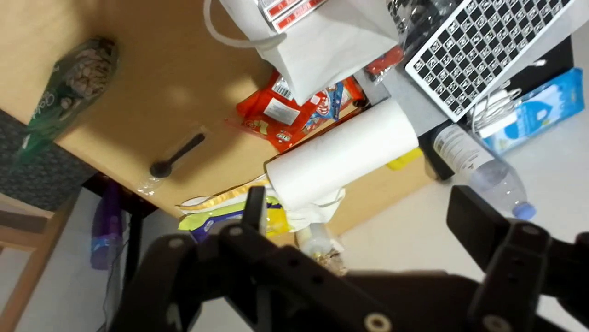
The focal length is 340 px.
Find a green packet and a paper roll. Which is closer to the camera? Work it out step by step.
Green packet: pixel (84, 69), depth ≈ 43.0 cm
Paper roll: pixel (342, 155), depth ≈ 63.5 cm
Compare the depths: 43.0 < 63.5
Answer: green packet
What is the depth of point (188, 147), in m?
0.65
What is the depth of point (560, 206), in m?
0.67
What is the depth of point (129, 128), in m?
0.60
